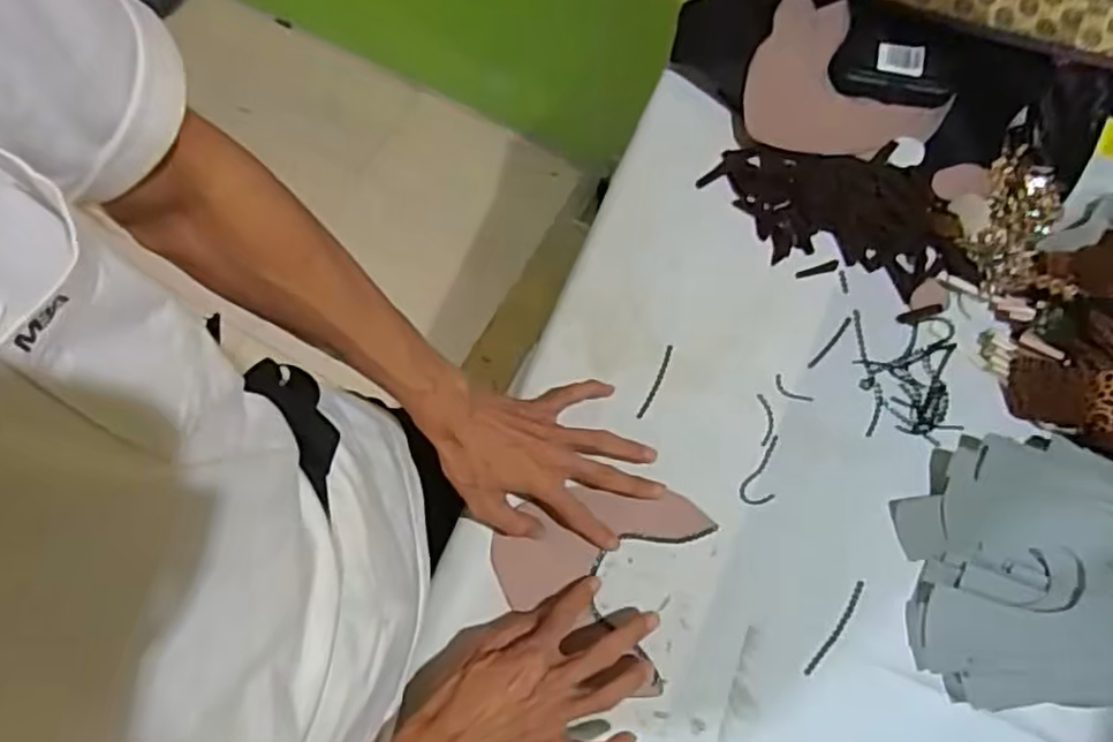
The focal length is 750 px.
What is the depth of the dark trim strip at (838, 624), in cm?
61.0
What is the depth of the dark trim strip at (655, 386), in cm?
65.5
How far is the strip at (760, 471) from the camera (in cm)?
63.8
